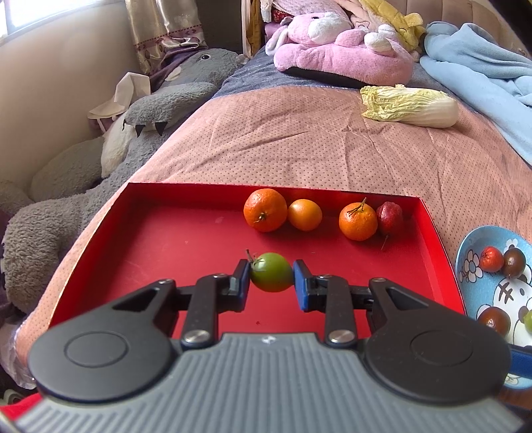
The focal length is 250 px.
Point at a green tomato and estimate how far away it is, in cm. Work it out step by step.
Position in the image: (272, 274)
Endpoints: (271, 252), (271, 291)
Size in pixels = 291 − 252 = 39 px
Physical size ≈ 2.3 cm
Distance = focal length × physical size ÷ size in pixels = 250 × 2.3 ÷ 39 = 14.7 cm
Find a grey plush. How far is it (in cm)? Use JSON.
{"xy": [72, 172], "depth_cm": 68.5}
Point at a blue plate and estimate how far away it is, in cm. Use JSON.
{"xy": [471, 284], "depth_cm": 18.7}
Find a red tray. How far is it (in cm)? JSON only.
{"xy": [182, 232], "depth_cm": 24.1}
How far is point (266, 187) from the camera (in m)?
0.244
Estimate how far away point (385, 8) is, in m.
0.775
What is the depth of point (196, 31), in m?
1.092
